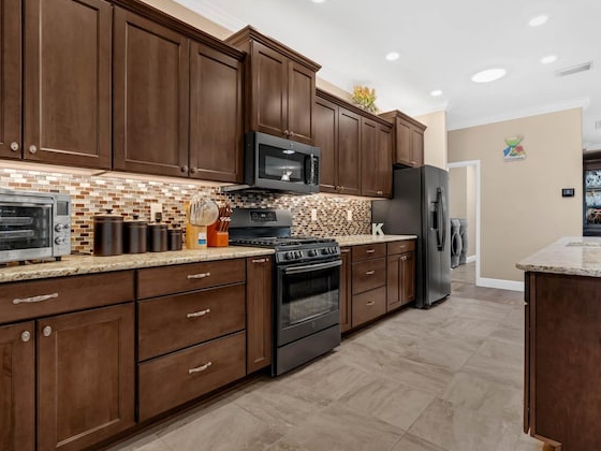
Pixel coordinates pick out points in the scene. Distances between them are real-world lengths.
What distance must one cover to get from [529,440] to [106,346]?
2110 mm

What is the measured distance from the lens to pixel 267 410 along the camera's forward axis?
1.89 meters

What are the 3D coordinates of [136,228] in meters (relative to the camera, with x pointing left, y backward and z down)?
(0.95, -1.88, 0.02)

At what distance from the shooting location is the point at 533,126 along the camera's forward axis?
16.3 feet

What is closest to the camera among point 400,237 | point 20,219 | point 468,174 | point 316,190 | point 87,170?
point 20,219

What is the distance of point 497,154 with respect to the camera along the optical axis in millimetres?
5265

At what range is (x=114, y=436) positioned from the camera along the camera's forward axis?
1.59 metres

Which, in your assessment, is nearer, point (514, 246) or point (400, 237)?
point (400, 237)

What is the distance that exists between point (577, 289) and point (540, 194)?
435 centimetres

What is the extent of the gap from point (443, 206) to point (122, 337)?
3.86m

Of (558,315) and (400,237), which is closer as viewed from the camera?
(558,315)

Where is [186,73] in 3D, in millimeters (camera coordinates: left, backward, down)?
(748, -2119, -994)

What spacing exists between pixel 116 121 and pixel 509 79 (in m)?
4.42

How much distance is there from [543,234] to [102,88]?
5.69m

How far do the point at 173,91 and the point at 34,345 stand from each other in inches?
61.4

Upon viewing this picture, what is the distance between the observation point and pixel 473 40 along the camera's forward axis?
124 inches

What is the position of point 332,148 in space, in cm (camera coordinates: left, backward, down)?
(-33, -338, -80)

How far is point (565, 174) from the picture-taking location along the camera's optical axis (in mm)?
4686

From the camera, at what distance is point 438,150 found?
4843mm

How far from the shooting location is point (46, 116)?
158cm

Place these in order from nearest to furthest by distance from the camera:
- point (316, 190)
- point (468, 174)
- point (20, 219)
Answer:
point (20, 219)
point (316, 190)
point (468, 174)

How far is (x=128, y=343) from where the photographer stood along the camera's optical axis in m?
1.55

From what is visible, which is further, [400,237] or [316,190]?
[400,237]
